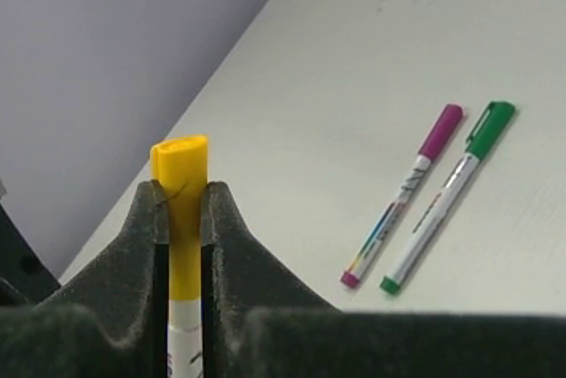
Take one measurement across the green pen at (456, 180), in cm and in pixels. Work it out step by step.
Actual size ≈ 13.8 cm
Opposite edges: (388, 291), (505, 103)
Apparent size = √((505 - 388)² + (291 - 103)²) = 221 px
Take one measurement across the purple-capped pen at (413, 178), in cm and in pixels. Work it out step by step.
Actual size ≈ 14.0 cm
Opposite edges: (348, 286), (457, 106)
Apparent size = √((457 - 348)² + (286 - 106)²) = 210 px
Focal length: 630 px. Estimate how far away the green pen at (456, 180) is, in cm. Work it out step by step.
Depth = focal length × actual size / apparent size = 630 × 13.8 / 221 = 39.3 cm
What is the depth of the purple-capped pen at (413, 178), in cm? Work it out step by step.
Depth = focal length × actual size / apparent size = 630 × 14.0 / 210 = 42.0 cm
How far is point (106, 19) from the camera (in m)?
0.753
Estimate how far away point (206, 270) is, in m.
0.094
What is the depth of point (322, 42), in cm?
62.4
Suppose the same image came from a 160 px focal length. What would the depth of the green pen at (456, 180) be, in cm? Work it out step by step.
Depth = focal length × actual size / apparent size = 160 × 13.8 / 221 = 10.0 cm
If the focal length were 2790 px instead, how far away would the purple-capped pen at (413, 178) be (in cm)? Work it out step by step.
Depth = focal length × actual size / apparent size = 2790 × 14.0 / 210 = 186.0 cm
